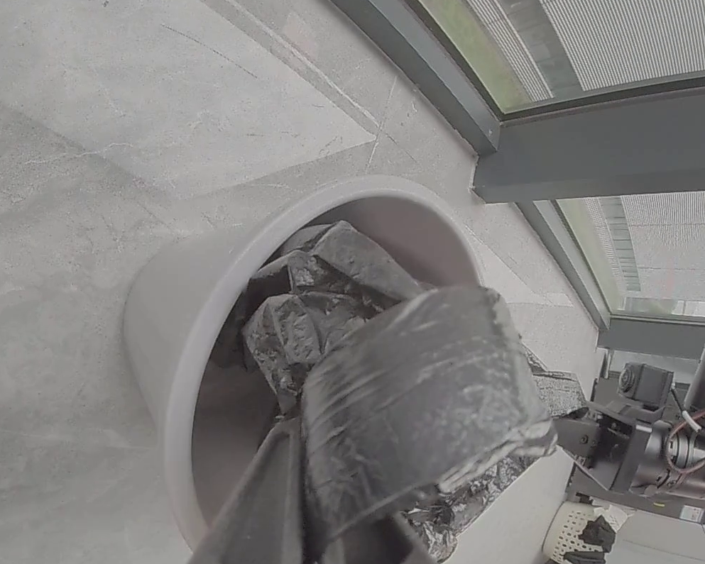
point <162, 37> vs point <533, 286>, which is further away Point <533, 286>.
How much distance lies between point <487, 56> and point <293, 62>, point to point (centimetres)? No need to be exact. ~34 cm.
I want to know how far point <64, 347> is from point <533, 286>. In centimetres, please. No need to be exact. ~101 cm.
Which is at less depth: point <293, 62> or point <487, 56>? Point <293, 62>.
